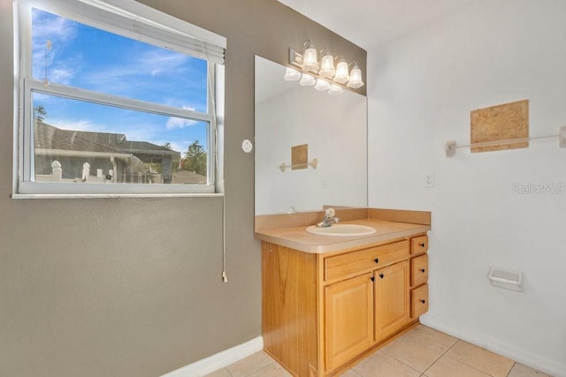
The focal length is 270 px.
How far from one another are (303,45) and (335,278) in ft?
5.57

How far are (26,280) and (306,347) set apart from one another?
53.5 inches

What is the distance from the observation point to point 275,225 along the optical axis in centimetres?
193

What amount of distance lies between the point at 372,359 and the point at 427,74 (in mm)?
2141

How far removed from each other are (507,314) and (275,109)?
6.82 feet

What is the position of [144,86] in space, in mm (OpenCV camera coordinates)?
(-774, -574, 1519)

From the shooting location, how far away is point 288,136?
6.72ft

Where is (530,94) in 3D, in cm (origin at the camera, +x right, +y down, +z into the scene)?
(153, -58, 168)

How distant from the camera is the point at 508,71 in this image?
1.77 metres

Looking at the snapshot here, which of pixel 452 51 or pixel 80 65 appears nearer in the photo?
pixel 80 65

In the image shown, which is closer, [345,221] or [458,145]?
[458,145]

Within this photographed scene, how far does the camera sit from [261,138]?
1.84 meters

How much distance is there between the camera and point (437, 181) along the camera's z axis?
2111 mm

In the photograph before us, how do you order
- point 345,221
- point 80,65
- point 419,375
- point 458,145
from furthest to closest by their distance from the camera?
point 345,221 → point 458,145 → point 419,375 → point 80,65

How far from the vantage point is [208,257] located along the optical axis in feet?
5.34

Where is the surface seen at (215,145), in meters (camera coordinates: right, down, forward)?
(-0.43, -0.27, 1.71)

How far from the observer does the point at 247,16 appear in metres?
1.77

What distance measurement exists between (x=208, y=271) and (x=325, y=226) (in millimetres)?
852

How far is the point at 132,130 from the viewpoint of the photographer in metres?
1.47

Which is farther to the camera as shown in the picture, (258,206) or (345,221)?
(345,221)

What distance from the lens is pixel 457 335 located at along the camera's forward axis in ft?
6.54

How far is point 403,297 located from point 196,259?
1.46 metres

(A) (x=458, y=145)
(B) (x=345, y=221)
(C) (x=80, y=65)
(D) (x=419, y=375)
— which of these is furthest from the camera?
(B) (x=345, y=221)
